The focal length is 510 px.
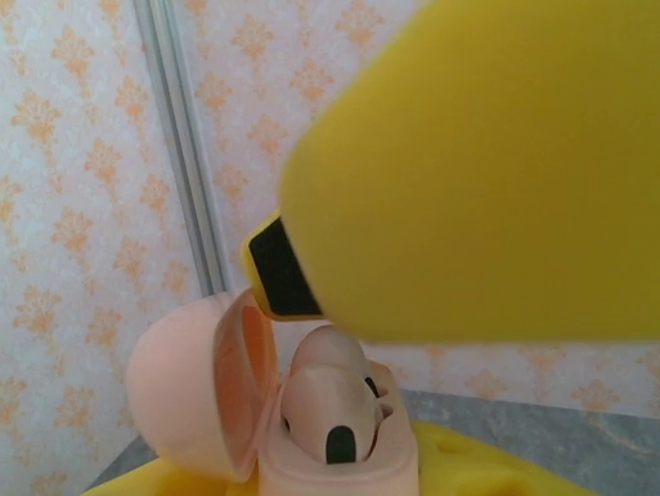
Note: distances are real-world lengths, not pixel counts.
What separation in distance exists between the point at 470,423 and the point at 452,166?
63.1 cm

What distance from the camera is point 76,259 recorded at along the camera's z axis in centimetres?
57.0

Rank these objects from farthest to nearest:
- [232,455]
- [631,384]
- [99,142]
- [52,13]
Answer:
1. [631,384]
2. [99,142]
3. [52,13]
4. [232,455]

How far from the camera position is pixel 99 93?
0.595 metres

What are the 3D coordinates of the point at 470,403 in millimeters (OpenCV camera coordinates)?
(180, 200, 642)

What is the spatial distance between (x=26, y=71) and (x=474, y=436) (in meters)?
0.623

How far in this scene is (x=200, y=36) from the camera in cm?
66.5

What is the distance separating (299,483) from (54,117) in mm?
589

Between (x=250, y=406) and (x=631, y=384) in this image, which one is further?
(x=631, y=384)

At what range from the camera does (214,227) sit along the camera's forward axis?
29.85 inches

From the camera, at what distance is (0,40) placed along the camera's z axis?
0.484 m

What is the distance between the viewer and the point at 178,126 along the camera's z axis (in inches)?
27.27

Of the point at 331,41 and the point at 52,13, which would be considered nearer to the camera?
the point at 52,13

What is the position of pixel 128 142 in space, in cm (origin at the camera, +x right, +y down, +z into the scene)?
(-25.4, -13.2, 64.0)

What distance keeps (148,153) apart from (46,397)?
0.321 meters

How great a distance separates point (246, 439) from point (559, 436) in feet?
1.998

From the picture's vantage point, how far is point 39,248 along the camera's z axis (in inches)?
20.74

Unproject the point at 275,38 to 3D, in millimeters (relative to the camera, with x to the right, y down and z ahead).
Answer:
(-67, -260, 633)

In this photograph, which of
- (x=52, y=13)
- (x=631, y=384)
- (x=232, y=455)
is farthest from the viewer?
(x=631, y=384)

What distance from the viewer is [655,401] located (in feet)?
2.093

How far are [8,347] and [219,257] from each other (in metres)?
0.325

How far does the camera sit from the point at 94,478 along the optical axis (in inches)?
23.51

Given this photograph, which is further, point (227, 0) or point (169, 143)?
point (169, 143)
